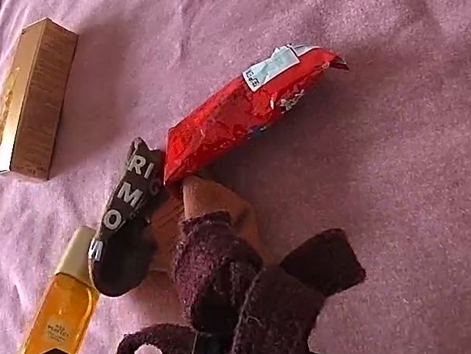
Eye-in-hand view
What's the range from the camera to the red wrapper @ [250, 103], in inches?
9.1 inches.
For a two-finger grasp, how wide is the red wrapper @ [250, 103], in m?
0.029 meters.
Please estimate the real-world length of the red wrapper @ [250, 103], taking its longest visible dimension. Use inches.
4.0 inches.
